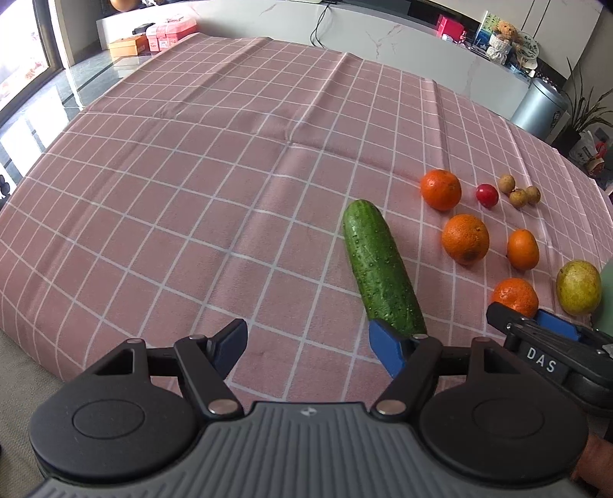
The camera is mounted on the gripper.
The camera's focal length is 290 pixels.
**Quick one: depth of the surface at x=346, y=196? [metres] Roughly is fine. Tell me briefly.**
The camera is separated from the surface at x=346, y=196 by 0.27 metres.

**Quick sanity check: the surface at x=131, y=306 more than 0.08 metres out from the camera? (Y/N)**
Y

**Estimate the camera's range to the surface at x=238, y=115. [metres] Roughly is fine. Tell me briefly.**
The distance from the camera to the surface at x=238, y=115 is 0.32 metres.

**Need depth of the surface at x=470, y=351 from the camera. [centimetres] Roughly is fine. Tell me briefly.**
Seen from the camera, the surface at x=470, y=351 lies at a depth of 8 centimetres.

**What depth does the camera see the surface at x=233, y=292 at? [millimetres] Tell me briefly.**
The distance between the lens and the surface at x=233, y=292 is 213 millimetres.

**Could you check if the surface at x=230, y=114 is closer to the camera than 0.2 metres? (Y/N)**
N

